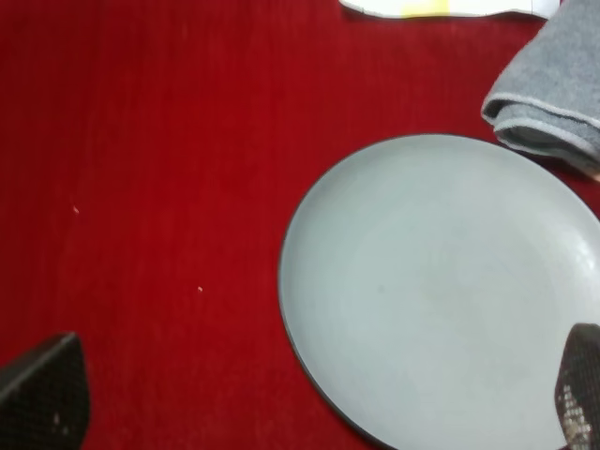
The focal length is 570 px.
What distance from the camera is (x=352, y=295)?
36.2 centimetres

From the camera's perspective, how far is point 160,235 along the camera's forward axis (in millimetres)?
384

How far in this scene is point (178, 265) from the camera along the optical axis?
0.375 meters

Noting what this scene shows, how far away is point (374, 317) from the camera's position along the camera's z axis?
1.173ft

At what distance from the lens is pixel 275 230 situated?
39.0cm

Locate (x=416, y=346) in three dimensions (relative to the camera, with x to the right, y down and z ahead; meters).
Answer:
(0.069, 0.073, 0.351)

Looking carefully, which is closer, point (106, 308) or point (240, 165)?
point (106, 308)

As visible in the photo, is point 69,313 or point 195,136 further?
point 195,136

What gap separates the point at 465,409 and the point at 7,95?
38.7 cm

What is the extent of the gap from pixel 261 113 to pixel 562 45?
0.235m

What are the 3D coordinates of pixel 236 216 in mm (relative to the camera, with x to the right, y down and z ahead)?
(-47, -8, 394)

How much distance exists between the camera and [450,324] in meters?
0.359

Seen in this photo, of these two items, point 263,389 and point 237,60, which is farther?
point 237,60

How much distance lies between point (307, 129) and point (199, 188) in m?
0.094

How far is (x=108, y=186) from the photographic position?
399 mm

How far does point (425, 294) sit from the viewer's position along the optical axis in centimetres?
36.7

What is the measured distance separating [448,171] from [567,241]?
9.1cm
